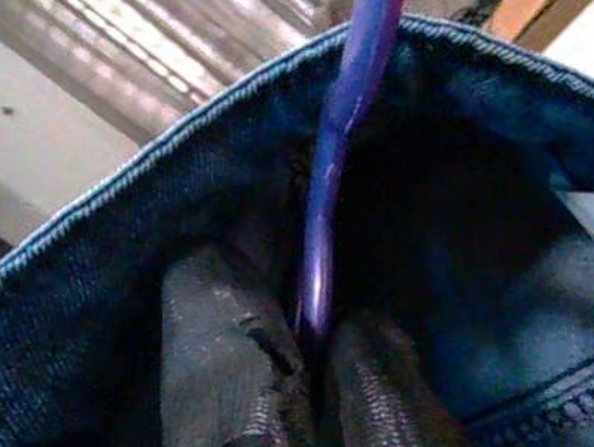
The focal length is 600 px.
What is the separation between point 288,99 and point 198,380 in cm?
4.0

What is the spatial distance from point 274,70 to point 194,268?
0.029 meters

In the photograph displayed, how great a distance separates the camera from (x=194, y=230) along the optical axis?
0.089 m

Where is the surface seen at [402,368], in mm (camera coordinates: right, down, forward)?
(12, 17, 69)

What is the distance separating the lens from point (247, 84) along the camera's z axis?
0.083 m

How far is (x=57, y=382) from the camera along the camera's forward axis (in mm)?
89

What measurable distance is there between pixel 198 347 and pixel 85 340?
3.3cm

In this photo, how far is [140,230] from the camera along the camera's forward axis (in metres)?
0.086

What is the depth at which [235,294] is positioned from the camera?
0.074m

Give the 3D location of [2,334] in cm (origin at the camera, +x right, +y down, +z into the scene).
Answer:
(-4.1, 1.6, 8.0)

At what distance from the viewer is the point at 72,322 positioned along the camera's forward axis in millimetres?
87

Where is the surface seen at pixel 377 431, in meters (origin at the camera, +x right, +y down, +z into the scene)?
(0.008, 0.021, 0.061)

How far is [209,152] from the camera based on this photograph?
0.278 ft

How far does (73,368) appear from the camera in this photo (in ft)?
0.299

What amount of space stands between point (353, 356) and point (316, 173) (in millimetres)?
26

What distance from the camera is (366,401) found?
0.212ft
